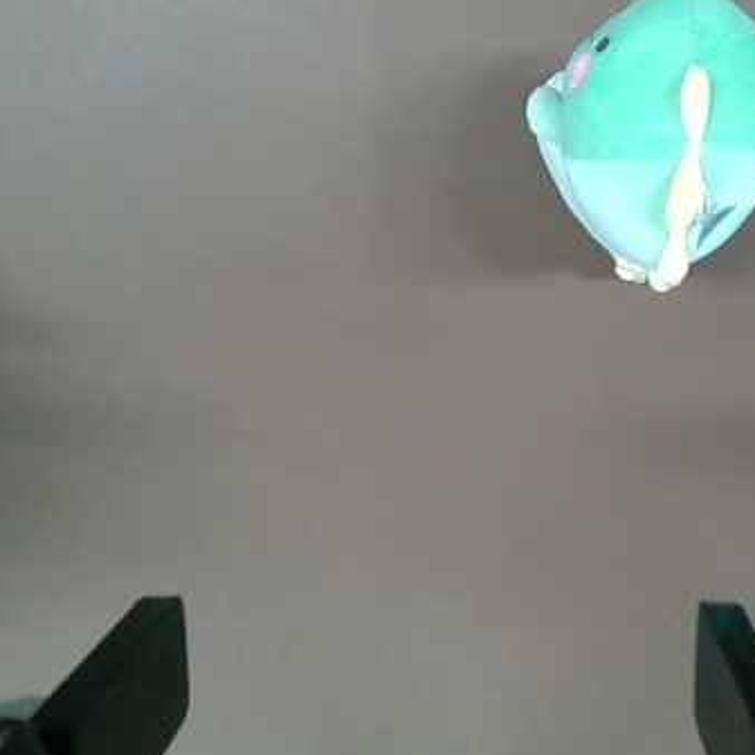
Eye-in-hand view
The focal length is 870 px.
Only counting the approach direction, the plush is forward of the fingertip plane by 212 millimetres.
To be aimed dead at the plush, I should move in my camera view up.
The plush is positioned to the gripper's right.
